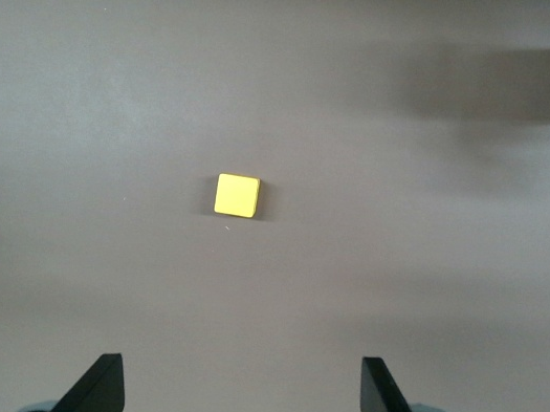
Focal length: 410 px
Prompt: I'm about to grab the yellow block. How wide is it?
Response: Measured across, the yellow block comes to 5.1 cm.

